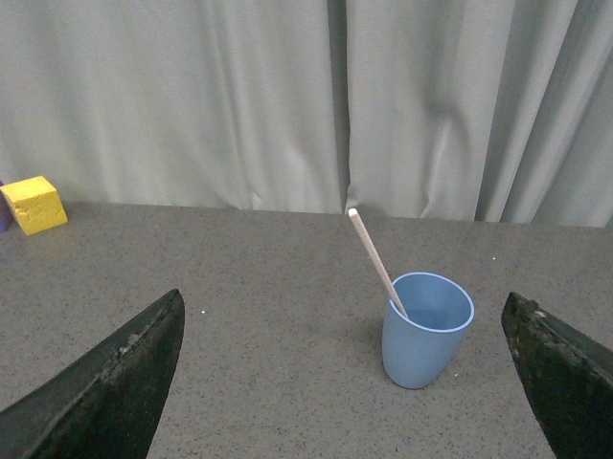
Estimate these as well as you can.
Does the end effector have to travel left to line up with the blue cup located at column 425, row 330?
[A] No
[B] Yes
A

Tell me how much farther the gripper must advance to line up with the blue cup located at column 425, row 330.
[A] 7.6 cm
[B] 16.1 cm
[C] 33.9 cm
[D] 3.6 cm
B

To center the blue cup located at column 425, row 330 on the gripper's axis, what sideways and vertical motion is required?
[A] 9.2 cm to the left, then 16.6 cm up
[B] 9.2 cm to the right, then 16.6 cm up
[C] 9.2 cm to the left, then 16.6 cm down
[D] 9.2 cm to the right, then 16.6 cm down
D

